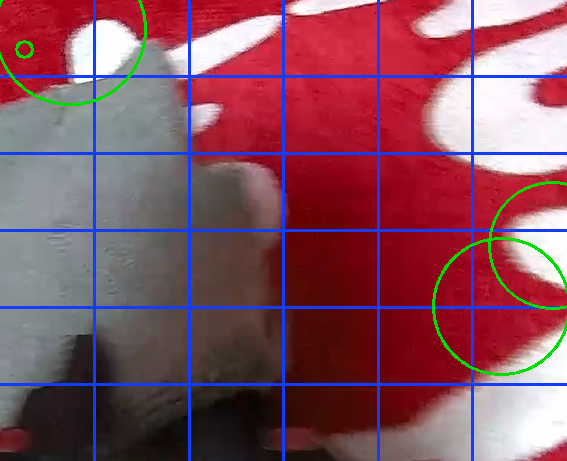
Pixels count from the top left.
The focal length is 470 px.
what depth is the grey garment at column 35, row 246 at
about 15.3 centimeters

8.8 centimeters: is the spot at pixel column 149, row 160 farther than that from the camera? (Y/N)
Y

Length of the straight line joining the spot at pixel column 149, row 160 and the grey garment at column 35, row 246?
about 5.2 centimeters

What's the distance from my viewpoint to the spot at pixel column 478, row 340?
about 11.3 centimeters

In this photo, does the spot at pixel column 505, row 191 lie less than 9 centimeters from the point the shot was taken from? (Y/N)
N

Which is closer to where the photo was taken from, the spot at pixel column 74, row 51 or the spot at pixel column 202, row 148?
the spot at pixel column 202, row 148

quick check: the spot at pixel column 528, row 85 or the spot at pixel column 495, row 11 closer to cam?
the spot at pixel column 528, row 85

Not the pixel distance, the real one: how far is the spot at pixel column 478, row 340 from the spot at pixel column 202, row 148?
about 12.1 centimeters

